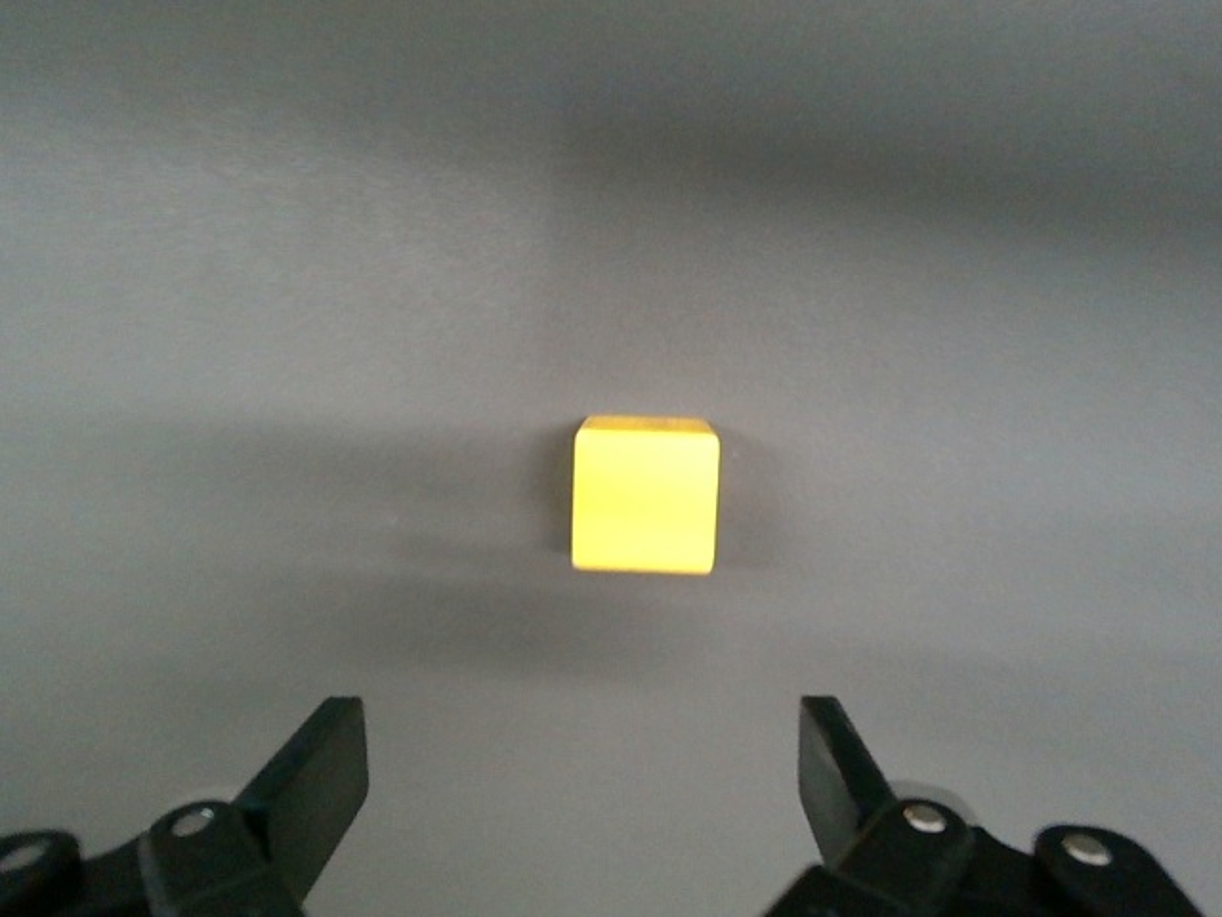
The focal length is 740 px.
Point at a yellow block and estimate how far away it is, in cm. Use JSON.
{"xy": [642, 469], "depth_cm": 25.5}
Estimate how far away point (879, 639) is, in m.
0.314
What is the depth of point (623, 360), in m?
0.298
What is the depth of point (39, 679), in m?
0.327
